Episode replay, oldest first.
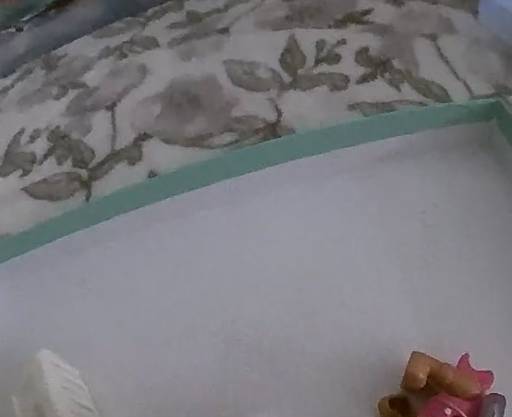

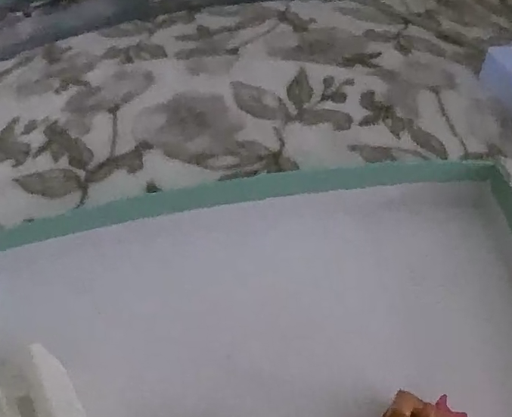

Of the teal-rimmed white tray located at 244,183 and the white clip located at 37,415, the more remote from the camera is the teal-rimmed white tray.
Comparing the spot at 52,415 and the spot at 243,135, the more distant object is the spot at 243,135.
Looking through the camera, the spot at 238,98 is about 309 millimeters away.
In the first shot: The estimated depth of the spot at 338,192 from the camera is 218 millimeters.
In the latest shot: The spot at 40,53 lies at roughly 401 millimeters from the camera.
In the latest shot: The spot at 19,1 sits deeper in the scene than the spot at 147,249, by 151 millimeters.
